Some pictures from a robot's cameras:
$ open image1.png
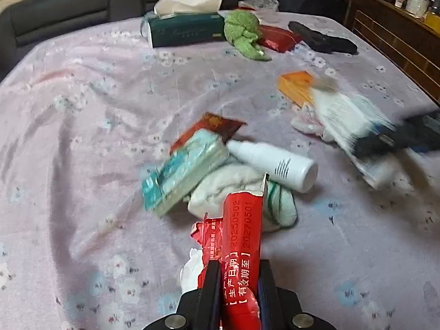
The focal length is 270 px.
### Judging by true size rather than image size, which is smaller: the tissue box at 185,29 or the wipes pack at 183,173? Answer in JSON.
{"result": "wipes pack"}

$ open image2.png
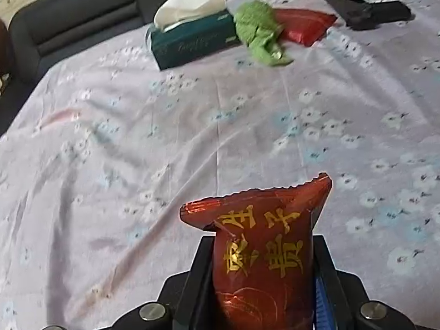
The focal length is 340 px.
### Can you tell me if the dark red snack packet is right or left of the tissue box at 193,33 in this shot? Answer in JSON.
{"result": "right"}

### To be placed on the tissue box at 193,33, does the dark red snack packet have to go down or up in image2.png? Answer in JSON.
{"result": "up"}

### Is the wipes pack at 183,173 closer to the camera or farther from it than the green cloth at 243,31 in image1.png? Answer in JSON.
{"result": "closer"}

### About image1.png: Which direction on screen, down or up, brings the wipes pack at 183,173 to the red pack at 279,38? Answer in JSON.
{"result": "up"}

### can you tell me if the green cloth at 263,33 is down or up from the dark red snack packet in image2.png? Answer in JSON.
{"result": "up"}

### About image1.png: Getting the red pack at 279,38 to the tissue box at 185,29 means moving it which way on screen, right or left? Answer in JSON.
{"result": "left"}

